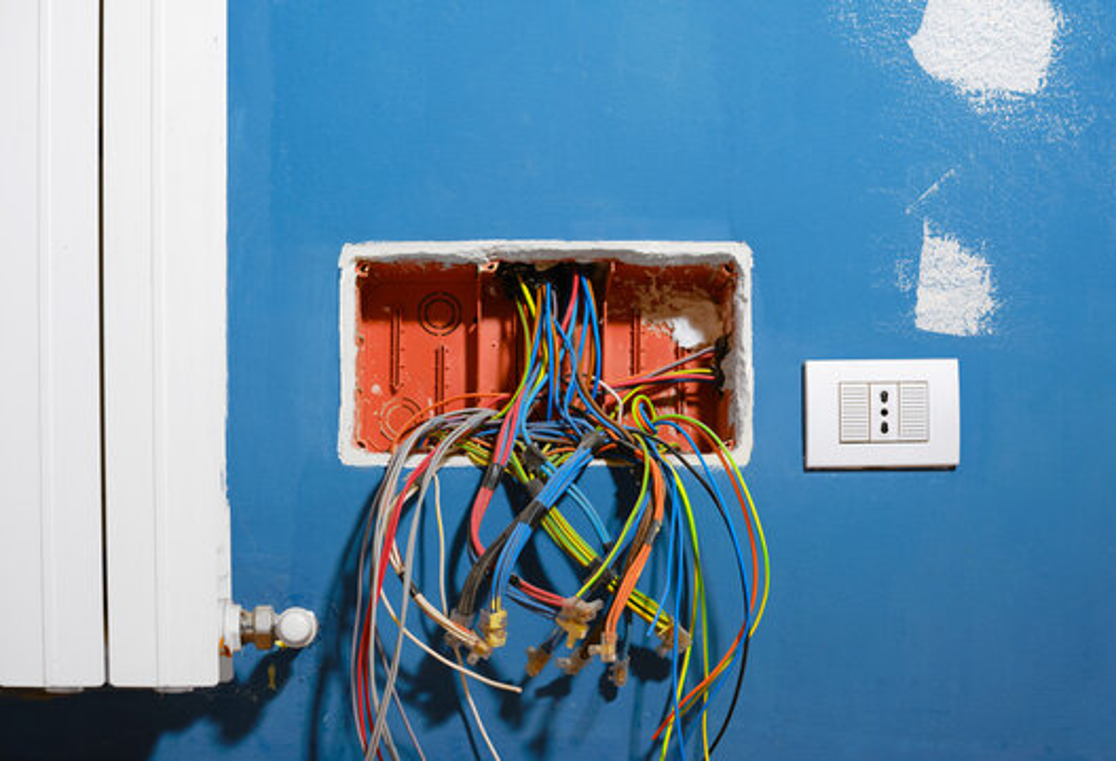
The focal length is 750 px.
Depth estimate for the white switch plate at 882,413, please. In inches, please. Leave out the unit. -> 21.8
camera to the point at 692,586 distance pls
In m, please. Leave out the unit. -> 0.548
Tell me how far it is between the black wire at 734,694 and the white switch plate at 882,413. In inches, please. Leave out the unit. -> 9.2
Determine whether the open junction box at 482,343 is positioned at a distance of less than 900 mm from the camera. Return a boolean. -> True
